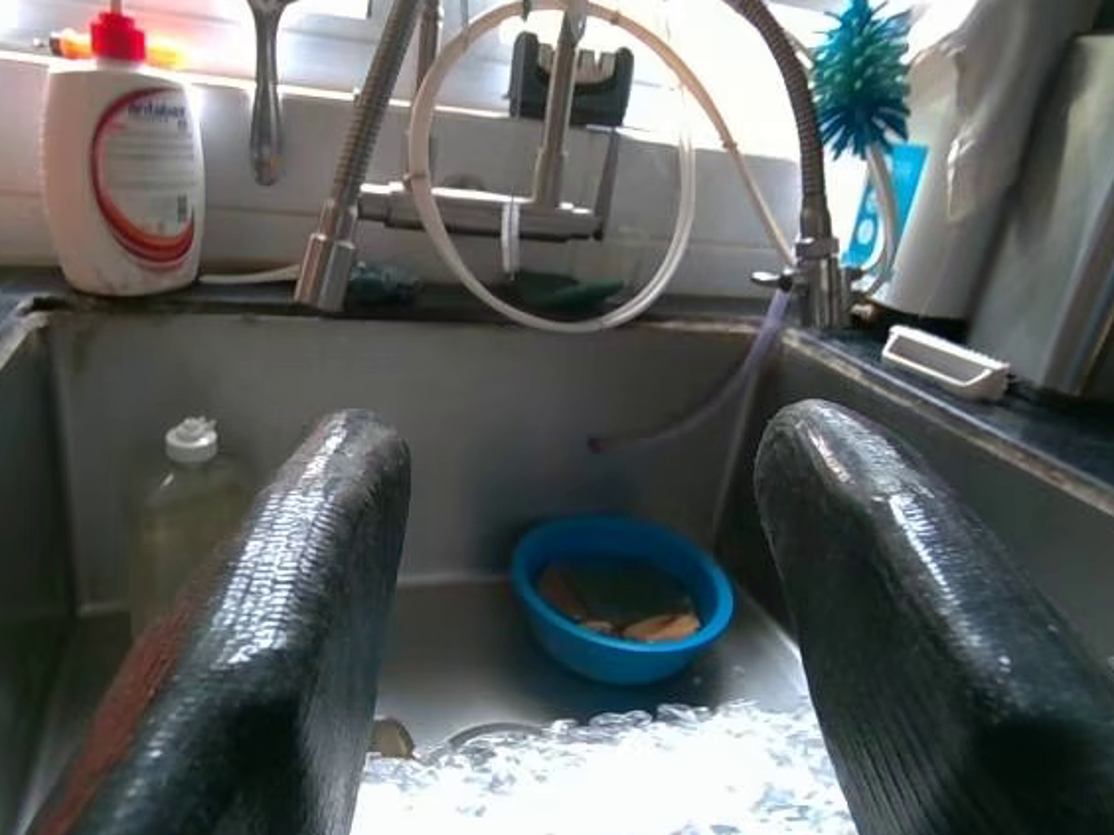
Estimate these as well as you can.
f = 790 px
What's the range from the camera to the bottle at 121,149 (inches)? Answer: That's 17.6 inches.
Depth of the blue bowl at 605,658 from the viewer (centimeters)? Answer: Maybe 53.0 centimeters.
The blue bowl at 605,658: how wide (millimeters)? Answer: I'd put it at 158 millimeters.
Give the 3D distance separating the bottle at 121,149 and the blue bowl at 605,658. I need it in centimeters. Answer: I get 43.5 centimeters.
